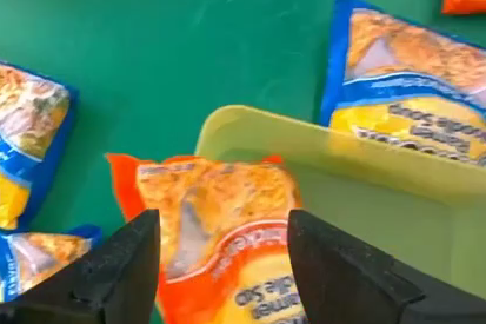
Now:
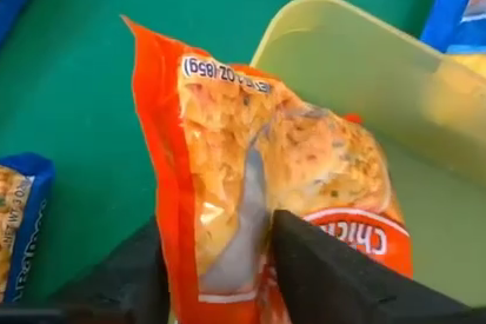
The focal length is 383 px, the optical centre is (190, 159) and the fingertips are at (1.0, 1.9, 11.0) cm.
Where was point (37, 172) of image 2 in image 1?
[92, 235]
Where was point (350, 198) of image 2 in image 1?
[261, 214]
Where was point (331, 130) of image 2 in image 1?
[240, 177]
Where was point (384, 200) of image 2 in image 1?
[286, 210]
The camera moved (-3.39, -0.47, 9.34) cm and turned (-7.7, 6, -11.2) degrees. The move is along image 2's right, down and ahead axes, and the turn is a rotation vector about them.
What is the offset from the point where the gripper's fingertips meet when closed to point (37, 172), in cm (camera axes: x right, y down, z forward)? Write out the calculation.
Same point in image 1: (92, 235)
Lens distortion: small
Without the rotation = (92, 235) rotated by (7.7, -6, 11.2) degrees = (42, 160)
Parallax in y = 160 - 172 = -12 px
Pixels from centre = 160 - 159 = 1 px
Depth = (focal length * move down - pixels from centre * move ahead) / parallax = (383 * (-0.47) - 1 * 9.34) / (-12) = (-180.01 - 9.34) / (-12) = -189.35 / (-12) = 15.8 cm
Right of the camera = (x - centre x) * depth / focal length = (37 - 190) * 15.8 / 383 = -6.3 cm
Down from the camera = (y - centre y) * depth / focal length = (172 - 159) * 15.8 / 383 = 0.5 cm
Offset = (right, down, depth) - fingertips = (-6.3, 0.5, 15.8) - (1.0, 1.9, 11.0) = (-7.3, -1.4, 4.8) cm
Between the fingers? no
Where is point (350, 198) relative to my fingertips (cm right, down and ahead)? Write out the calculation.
Same point in image 1: (261, 214)
Lens distortion: small
Without the rotation = (261, 214) rotated by (7.7, -6, 11.2) degrees = (213, 171)
Parallax in x = 213 - 350 = -137 px
Pixels from centre = 213 - 190 = 23 px
Depth = (focal length * move right - pixels from centre * move ahead) / parallax = (383 * (-3.39) - 23 * 9.34) / (-137) = (-1298.37 - 214.82) / (-137) = -1513.19 / (-137) = 11.0 cm
Right of the camera = (x - centre x) * depth / focal length = (350 - 190) * 11.0 / 383 = 4.6 cm
Down from the camera = (y - centre y) * depth / focal length = (198 - 159) * 11.0 / 383 = 1.1 cm
Offset = (right, down, depth) - fingertips = (4.6, 1.1, 11.0) - (1.0, 1.9, 11.0) = (3.6, -0.8, 0.0) cm
Between the fingers? maybe
